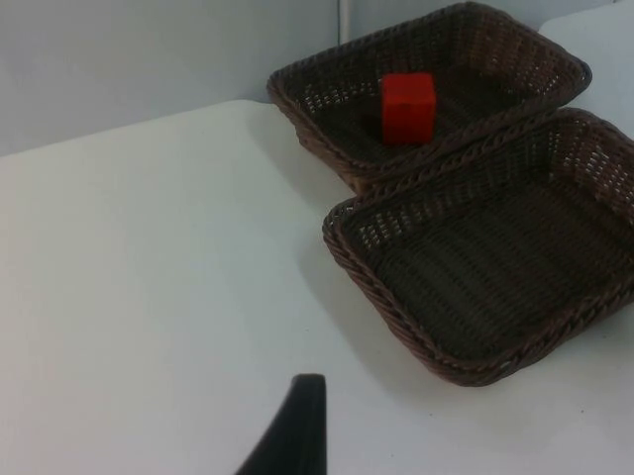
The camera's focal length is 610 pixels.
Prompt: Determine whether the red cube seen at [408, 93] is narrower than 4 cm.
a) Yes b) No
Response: b) No

